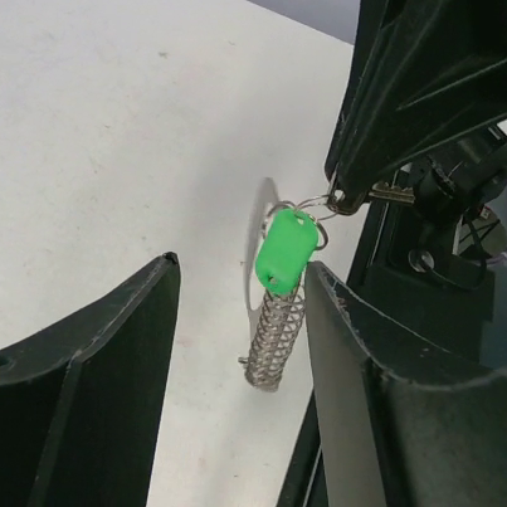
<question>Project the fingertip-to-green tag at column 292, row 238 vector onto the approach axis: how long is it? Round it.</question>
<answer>approx. 0.04 m</answer>
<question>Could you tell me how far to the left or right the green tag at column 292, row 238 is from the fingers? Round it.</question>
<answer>right by 0.02 m</answer>
